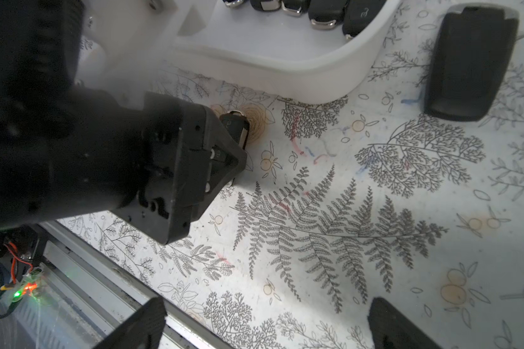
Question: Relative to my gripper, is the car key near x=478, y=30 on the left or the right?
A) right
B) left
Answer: A) right

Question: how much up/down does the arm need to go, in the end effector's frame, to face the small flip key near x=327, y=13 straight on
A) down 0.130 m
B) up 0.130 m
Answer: B) up 0.130 m

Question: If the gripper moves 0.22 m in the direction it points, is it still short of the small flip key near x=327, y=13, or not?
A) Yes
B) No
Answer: B) No

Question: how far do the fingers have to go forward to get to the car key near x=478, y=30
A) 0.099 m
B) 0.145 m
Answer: A) 0.099 m

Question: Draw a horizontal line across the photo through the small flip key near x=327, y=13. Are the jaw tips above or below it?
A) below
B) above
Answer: A) below

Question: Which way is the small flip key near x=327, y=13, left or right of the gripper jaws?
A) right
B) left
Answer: A) right

